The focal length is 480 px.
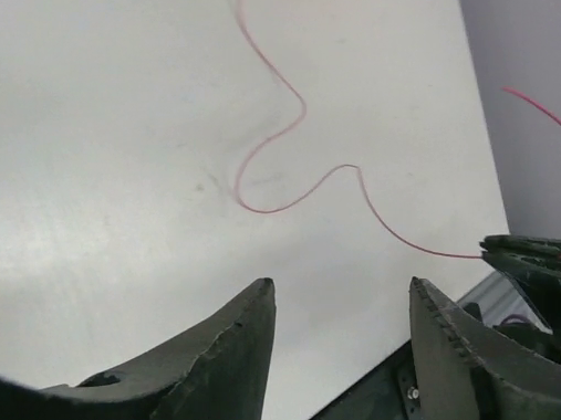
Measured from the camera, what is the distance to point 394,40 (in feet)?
1.953

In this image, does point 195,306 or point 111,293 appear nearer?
point 111,293

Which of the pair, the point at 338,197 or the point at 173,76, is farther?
the point at 338,197

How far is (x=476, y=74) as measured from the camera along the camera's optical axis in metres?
0.725

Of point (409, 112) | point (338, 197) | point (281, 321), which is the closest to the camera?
point (281, 321)

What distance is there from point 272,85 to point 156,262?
202 mm

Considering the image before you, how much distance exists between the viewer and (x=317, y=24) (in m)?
0.516

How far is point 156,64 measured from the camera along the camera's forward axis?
0.403 m

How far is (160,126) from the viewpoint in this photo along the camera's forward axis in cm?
39.9

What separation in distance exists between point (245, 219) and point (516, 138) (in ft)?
1.625

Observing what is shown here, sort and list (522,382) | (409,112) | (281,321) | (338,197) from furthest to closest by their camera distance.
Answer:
(409,112), (338,197), (281,321), (522,382)

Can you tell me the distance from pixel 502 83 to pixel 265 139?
1.463 feet

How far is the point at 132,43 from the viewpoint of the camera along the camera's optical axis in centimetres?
39.4

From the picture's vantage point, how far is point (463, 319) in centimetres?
9.9

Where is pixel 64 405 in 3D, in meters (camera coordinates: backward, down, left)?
(-0.044, 0.017, 0.019)

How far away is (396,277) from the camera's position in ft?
1.800

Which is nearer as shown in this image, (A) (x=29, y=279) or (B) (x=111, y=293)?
(A) (x=29, y=279)

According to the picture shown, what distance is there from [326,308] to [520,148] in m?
0.442

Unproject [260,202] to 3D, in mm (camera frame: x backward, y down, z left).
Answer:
(-445, -6, 17)

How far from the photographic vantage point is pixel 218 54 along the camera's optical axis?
0.438 metres

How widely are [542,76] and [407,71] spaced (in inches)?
8.79

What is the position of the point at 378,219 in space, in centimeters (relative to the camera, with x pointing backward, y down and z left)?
(-54.1, 1.1, -11.2)

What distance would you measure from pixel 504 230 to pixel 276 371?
1.582 ft
